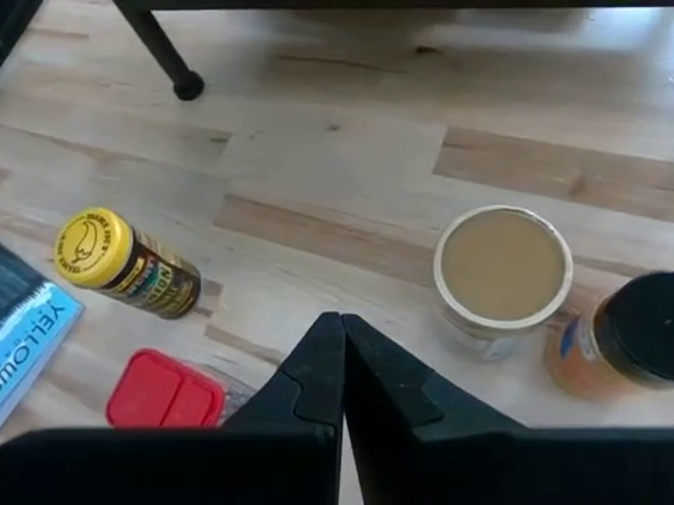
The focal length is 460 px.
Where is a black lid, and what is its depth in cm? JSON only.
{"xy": [660, 333], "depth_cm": 17.8}
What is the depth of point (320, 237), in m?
0.352
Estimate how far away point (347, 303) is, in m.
0.329
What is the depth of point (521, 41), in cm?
36.6
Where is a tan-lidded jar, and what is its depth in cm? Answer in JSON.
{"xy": [501, 270], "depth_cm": 20.4}
